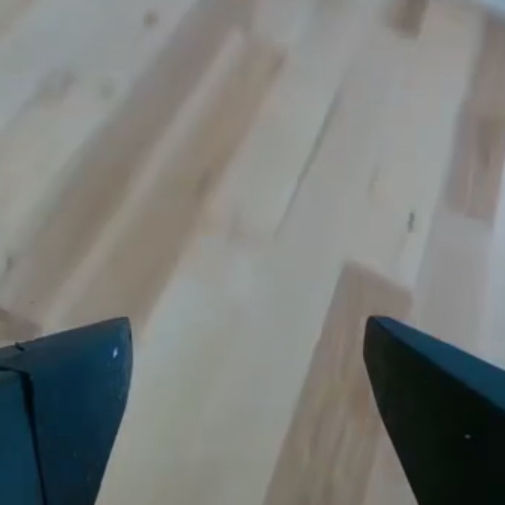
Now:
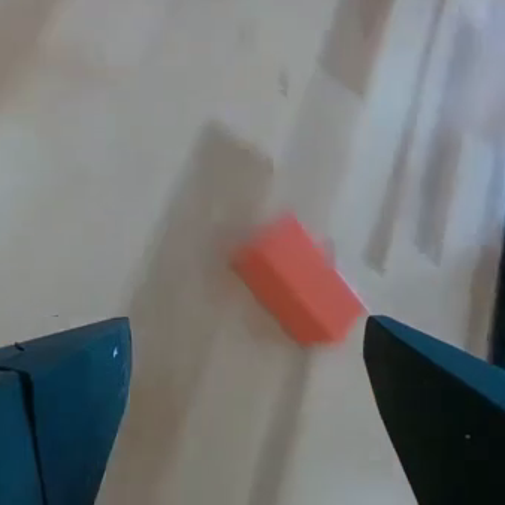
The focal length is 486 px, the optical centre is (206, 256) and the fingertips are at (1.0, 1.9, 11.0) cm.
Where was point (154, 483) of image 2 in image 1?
out of view
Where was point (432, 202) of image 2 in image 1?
out of view
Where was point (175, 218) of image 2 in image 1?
[324, 349]
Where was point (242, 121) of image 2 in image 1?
[376, 258]
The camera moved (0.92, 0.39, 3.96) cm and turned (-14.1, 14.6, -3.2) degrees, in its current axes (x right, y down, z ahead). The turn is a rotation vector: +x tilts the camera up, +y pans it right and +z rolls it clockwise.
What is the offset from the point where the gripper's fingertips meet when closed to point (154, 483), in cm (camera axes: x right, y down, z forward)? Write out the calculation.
In image 1: out of view, so can't triangulate
Estimated depth ≈ 20.8 cm
Right of the camera = (x − centre x) × depth / focal length = (154 − 206) × 20.8 / 486 = -2.2 cm
Down from the camera = (y − centre y) × depth / focal length = (483 − 256) × 20.8 / 486 = 9.7 cm
From the fingertips = (right, down, depth) − fingertips = (-2.2, 9.7, 20.8) − (1.0, 1.9, 11.0) = (-3.2, 7.8, 9.8) cm
If I closed now, would that point be between the fingertips? no
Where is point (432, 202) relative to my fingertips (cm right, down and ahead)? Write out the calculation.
In image 1: out of view, so can't triangulate
Estimated depth ≈ 32.0 cm
Right of the camera = (x − centre x) × depth / focal length = (432 − 206) × 32.0 / 486 = 14.9 cm
Down from the camera = (y − centre y) × depth / focal length = (202 − 256) × 32.0 / 486 = -3.6 cm
From the fingertips = (right, down, depth) − fingertips = (14.9, -3.6, 32.0) − (1.0, 1.9, 11.0) = (13.9, -5.5, 21.0) cm
If I closed now, would that point be between the fingertips? no
